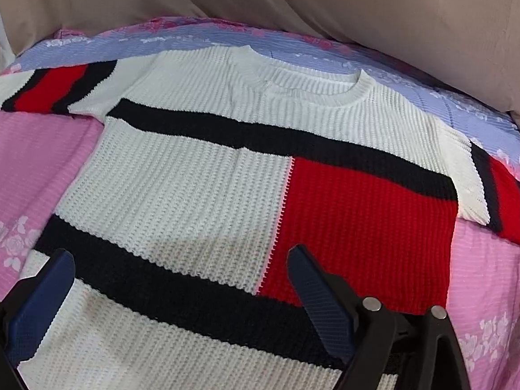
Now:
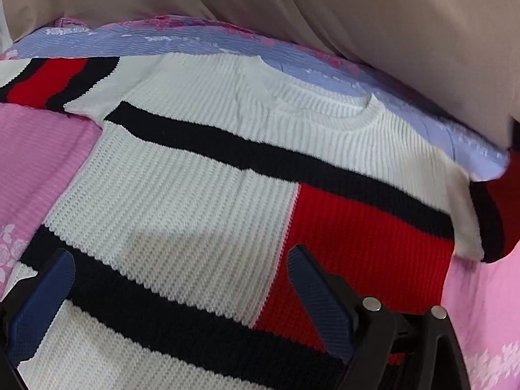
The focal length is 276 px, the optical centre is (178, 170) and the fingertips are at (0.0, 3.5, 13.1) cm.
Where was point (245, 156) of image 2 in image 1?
[239, 137]
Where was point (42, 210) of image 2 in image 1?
[53, 201]
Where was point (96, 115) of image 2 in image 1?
[98, 113]
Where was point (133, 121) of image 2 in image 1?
[133, 115]
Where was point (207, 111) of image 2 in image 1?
[201, 100]
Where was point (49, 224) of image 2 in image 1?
[60, 213]
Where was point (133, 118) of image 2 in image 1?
[133, 113]
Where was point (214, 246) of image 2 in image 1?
[214, 220]
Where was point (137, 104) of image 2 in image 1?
[136, 100]
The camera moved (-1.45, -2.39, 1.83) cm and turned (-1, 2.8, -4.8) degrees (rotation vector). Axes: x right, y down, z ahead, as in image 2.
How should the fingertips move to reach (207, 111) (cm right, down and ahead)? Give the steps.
Match in image 1: (201, 100)
Lens distortion: too large to triangulate
Depth by eye ≈ 33.9 cm
Right of the camera ≈ 3.6 cm
Down from the camera ≈ -7.4 cm
From the fingertips = (right, down, depth) − fingertips = (3.6, -7.4, 33.9) − (0.0, 3.5, 13.1) = (3.6, -10.9, 20.8) cm
Between the fingers? no
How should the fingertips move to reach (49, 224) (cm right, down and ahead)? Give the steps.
Match in image 1: (60, 213)
Lens distortion: too large to triangulate
Depth by eye ≈ 24.4 cm
Right of the camera ≈ -12.6 cm
Down from the camera ≈ 5.3 cm
From the fingertips = (right, down, depth) − fingertips = (-12.6, 5.3, 24.4) − (0.0, 3.5, 13.1) = (-12.6, 1.8, 11.3) cm
Between the fingers? no
